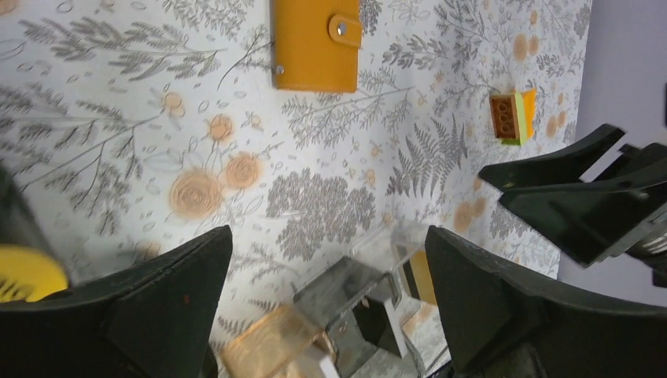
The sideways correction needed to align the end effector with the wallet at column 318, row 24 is 1.2cm left.
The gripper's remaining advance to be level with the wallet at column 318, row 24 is 20.3cm.
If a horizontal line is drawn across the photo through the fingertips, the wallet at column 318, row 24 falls above it.
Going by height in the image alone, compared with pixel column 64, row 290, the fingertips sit higher.
